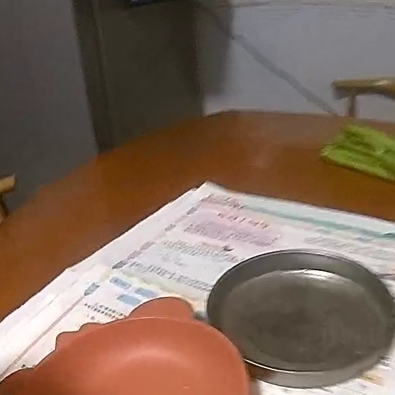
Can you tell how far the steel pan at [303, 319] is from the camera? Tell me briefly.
Roughly 29.0 cm from the viewpoint.
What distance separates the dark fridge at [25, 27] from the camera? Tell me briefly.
Depth: 95.9 cm.
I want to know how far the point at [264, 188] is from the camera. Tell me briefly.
Approximately 50.2 cm.
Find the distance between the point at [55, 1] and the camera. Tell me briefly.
89.1 cm, roughly.
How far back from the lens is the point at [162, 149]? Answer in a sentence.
It's 67.8 cm away.
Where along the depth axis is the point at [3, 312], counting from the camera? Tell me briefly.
34.8 cm, roughly.
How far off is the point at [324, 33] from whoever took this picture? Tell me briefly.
Somewhere near 132.5 cm.
